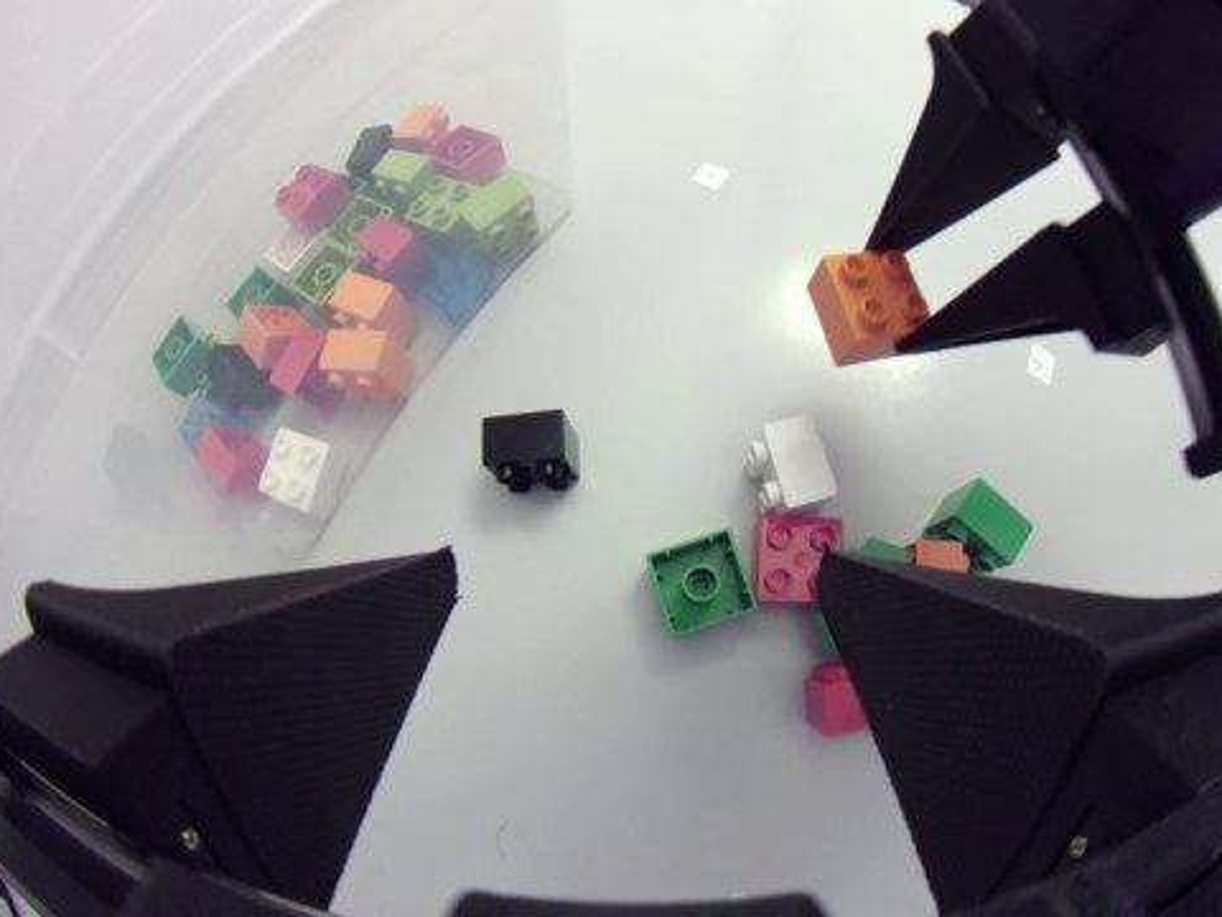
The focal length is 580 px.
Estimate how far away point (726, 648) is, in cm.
20.5
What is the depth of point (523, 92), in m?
0.191
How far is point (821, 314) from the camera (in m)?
0.180
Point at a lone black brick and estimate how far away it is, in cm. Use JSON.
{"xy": [530, 452], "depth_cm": 20.5}
